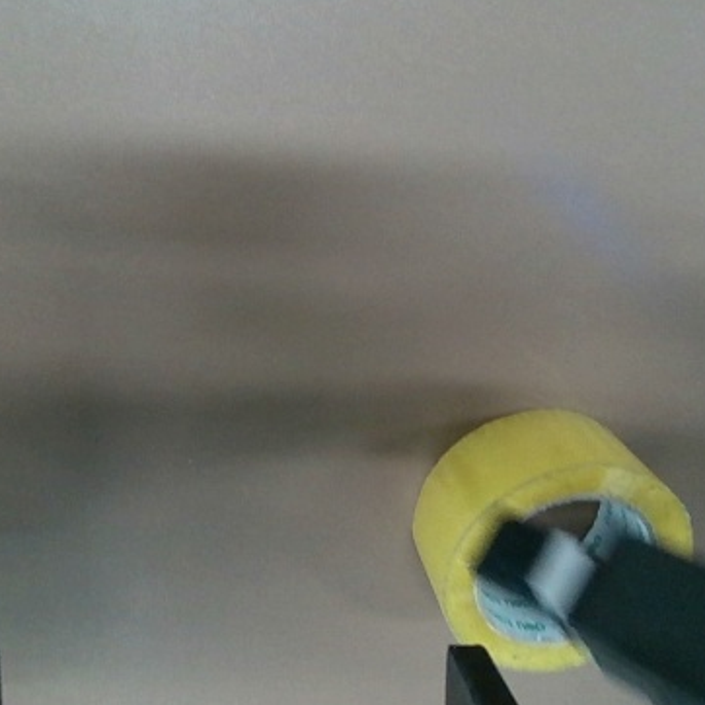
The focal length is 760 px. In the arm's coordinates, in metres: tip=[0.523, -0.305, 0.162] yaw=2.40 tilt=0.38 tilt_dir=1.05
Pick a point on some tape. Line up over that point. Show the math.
Tape: pixel (528, 464)
Where the gripper would land: (211, 355)
Offset right in the image ≈ 0.122 m
Offset up in the image ≈ -0.036 m
Image right, in the arm's axes = (cos(yaw), sin(yaw)) = (cos(2.40), sin(2.40)) = (-0.737, 0.675)
Image up, in the arm's axes = (-sin(yaw), cos(yaw)) = (-0.675, -0.737)
Move = offset right · image right + offset up · image up = 0.122 · (-0.737, 0.675) + (-0.036) · (-0.675, -0.737) = (-0.066, 0.109) m
New position = tip + move = (0.523, -0.305) + (-0.066, 0.109) = (0.457, -0.196) m
Distance to move = √((-0.066)² + 0.109²) = 0.127 m
Already lined up (within 0.02 m)? 0.127 ≥ 0.02, so no
